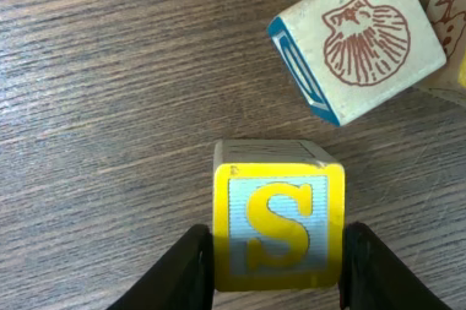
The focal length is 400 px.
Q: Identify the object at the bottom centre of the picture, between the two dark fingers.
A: It is a toy block with a raised letter S on it.
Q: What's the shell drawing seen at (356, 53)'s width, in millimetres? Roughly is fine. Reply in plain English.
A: Approximately 21 mm.
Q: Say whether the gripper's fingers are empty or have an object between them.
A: The gripper's fingers have an object between them.
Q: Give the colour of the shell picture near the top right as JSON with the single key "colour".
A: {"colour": "red"}
